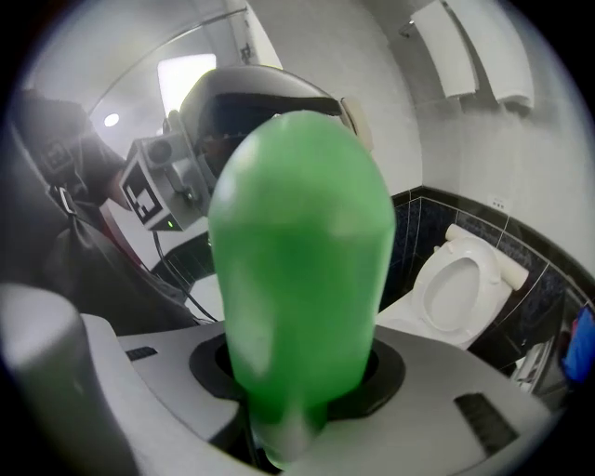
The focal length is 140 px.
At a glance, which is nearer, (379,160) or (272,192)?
(272,192)

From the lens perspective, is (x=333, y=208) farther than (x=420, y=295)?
No

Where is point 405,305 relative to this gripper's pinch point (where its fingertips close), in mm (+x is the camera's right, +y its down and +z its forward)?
(584, 292, 504)

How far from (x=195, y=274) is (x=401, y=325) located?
2.005m

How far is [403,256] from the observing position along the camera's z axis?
2.645 ft

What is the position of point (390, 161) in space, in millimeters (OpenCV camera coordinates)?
(402, -354, 505)

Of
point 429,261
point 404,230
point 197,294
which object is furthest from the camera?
point 197,294

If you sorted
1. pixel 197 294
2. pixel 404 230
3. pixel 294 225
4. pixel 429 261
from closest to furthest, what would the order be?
1. pixel 294 225
2. pixel 429 261
3. pixel 404 230
4. pixel 197 294

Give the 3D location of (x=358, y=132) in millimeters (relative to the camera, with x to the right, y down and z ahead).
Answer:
(202, -369, 383)

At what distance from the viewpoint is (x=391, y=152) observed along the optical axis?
487mm

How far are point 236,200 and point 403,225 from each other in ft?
2.914

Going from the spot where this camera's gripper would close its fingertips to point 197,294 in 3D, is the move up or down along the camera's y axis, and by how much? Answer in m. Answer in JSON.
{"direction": "down", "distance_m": 0.565}

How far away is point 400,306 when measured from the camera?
62.0cm

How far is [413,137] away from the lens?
45.9 cm

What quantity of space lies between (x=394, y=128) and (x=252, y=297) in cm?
77.0

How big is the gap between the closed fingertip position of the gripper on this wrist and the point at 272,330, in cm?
6.2

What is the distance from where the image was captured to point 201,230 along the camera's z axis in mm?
1240

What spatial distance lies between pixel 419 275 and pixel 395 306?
234 millimetres

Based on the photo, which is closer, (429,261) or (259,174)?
(259,174)

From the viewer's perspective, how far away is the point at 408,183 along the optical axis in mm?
569

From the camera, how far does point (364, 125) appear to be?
14.41 inches

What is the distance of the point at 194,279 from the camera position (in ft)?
4.889

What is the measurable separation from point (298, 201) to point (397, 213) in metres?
0.792

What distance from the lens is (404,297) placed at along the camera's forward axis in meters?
0.647

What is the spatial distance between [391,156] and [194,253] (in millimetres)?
1834

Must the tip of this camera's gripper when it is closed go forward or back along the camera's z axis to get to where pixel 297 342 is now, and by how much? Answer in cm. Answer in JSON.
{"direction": "back", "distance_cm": 6.0}

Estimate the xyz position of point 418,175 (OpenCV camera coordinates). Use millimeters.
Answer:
(623, -344, 556)
